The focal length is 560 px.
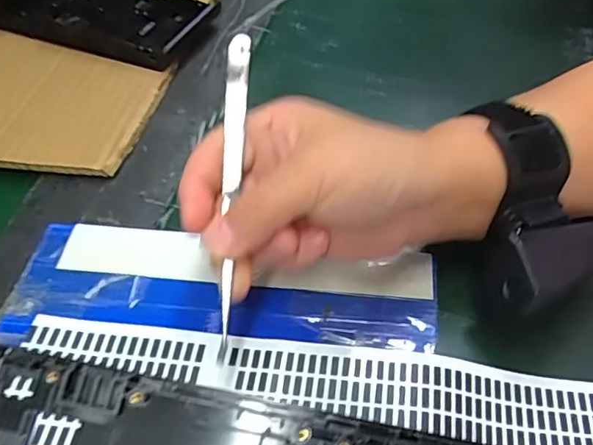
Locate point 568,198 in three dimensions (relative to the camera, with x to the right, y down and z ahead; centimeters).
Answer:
(13.5, -1.1, 26.6)

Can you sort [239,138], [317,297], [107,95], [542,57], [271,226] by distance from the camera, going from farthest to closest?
[542,57]
[107,95]
[317,297]
[239,138]
[271,226]

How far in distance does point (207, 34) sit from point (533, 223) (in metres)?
0.291

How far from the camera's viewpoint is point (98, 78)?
1.328ft

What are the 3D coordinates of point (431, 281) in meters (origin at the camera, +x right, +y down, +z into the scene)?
(0.071, 0.031, 0.281)

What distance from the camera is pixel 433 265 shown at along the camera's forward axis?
28.7 cm

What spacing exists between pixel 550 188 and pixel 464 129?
0.169 ft

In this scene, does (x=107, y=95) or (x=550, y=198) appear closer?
(x=550, y=198)

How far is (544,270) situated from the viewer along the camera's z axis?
0.760 feet

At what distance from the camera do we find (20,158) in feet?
1.142

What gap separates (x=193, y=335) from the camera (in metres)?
0.262

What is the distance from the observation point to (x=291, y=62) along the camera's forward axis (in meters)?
0.411

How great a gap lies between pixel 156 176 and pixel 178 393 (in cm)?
23.0

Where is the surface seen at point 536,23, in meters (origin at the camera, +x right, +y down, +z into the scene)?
(0.199, -0.161, 0.454)

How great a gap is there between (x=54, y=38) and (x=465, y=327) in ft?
1.150

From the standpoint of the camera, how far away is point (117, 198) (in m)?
0.334

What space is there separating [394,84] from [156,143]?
0.565 feet

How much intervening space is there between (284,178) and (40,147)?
0.195 m

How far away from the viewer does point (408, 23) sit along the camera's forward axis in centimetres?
45.8

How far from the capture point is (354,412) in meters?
0.236

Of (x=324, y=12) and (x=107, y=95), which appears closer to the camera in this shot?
(x=107, y=95)

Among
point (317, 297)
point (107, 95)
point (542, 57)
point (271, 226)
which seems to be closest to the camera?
point (271, 226)

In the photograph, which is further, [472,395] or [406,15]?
[406,15]
